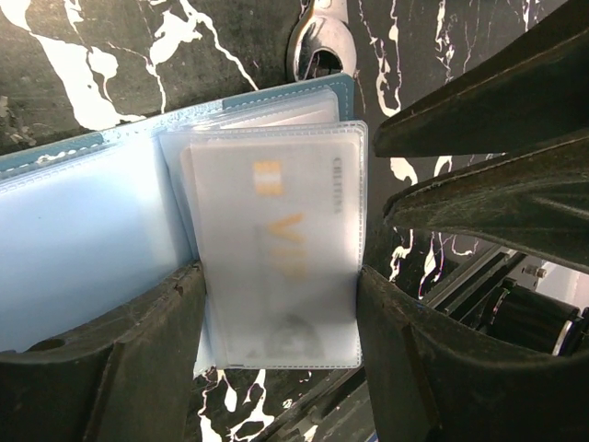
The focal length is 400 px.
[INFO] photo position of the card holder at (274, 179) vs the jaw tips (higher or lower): higher
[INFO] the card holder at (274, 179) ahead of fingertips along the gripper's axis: 0.8 cm
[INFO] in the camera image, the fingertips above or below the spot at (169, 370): above
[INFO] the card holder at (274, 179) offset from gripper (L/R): 0.1 cm left
